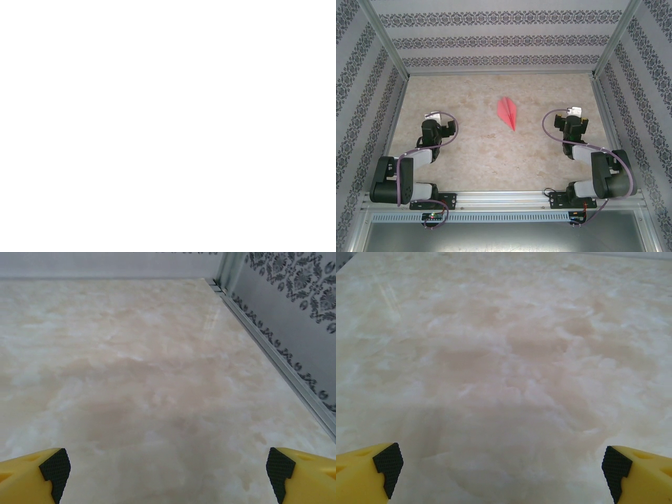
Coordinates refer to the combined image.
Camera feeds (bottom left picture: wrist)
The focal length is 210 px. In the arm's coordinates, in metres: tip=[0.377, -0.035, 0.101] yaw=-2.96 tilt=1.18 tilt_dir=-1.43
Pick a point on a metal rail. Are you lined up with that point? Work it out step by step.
Metal rail: at (273, 351)
Spot straight below the gripper: (157, 503)
Offset right in the image ~ 0.171 m
Offset up in the image ~ 0.206 m
Image right, in the arm's axes = (cos(yaw), sin(yaw)) = (cos(-2.96), sin(-2.96)) = (-0.984, -0.181)
Image up, in the arm's axes = (-sin(yaw), cos(yaw)) = (0.181, -0.984)
Move = offset right * image right + offset up * image up = 0.171 * (-0.984, -0.181) + 0.206 * (0.181, -0.984) = (-0.131, -0.234) m
Goal = tip + move = (0.377, -0.035) + (-0.131, -0.234) = (0.246, -0.269) m
Distance to move = sqrt((-0.131)**2 + (-0.234)**2) = 0.268 m
Lined up (within 0.02 m)? 0.268 >= 0.02, so no
